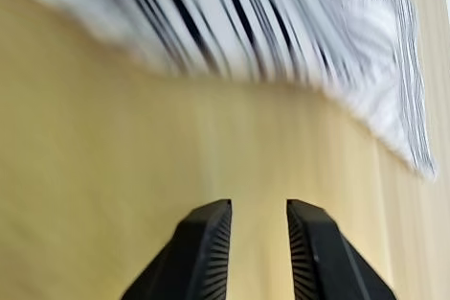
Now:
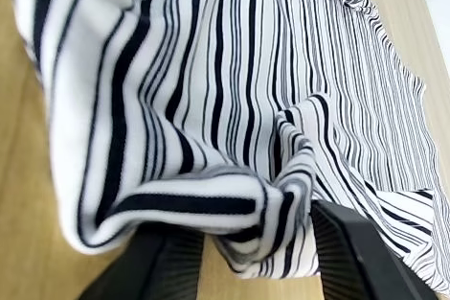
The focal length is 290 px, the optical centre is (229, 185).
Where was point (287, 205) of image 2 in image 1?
moved
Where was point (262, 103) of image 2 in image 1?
out of view
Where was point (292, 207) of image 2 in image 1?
moved
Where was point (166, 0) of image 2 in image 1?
out of view
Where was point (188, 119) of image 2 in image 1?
out of view
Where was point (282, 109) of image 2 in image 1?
out of view
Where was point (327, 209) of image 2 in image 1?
on the gripper
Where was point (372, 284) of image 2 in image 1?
on the gripper
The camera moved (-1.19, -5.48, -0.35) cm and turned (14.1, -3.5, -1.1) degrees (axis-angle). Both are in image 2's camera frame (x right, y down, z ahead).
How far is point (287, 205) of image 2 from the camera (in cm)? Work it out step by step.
Same point in image 1: it moved, so can't triangulate
Estimated depth: about 8.2 cm
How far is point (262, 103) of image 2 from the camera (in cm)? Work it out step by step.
Same point in image 1: out of view, so can't triangulate
Estimated depth: about 15.0 cm
